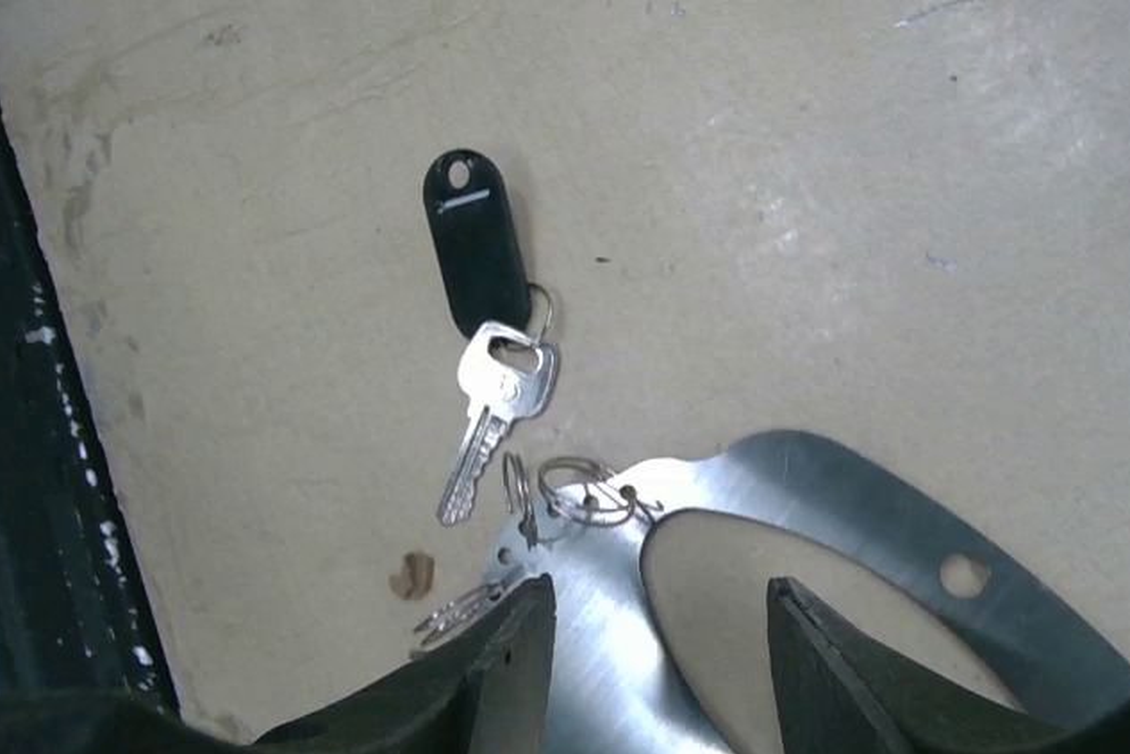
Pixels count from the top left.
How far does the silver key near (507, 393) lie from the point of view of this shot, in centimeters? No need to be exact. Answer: About 19 cm.
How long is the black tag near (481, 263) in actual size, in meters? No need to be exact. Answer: It measures roughly 0.04 m.
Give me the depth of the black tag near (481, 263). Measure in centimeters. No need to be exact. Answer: Somewhere near 19 cm.
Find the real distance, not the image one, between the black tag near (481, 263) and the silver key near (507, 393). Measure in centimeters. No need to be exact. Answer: About 3 cm.
